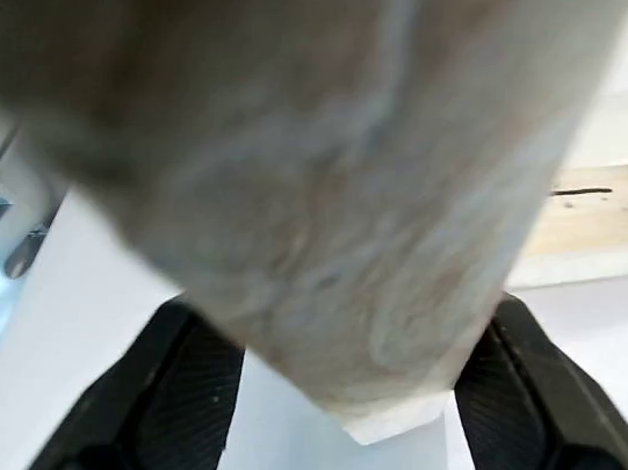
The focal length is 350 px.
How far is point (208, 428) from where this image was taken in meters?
0.069

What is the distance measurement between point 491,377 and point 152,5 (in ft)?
0.243

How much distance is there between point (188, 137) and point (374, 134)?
0.080 feet

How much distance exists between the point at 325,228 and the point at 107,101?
3.4 cm

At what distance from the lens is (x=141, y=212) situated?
5.4 cm

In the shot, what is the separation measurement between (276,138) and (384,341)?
1.49 inches

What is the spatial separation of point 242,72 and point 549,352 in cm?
6.5

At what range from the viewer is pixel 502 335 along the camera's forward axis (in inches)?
2.38

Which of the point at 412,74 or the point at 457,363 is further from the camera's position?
the point at 457,363

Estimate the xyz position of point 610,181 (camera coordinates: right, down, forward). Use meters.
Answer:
(0.116, -0.021, 0.134)

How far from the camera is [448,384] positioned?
0.072m

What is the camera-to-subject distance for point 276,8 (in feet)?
0.137

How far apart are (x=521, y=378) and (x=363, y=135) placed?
0.047 meters

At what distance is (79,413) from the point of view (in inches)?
2.21

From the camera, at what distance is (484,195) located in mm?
53

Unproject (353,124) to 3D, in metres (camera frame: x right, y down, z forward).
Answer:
(0.005, -0.015, 0.048)

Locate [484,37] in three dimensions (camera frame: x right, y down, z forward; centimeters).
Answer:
(2.1, -2.4, 4.4)

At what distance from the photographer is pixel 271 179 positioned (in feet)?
0.169

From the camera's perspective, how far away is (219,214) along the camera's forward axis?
5.3 centimetres

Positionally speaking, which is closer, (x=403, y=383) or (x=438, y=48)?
(x=438, y=48)
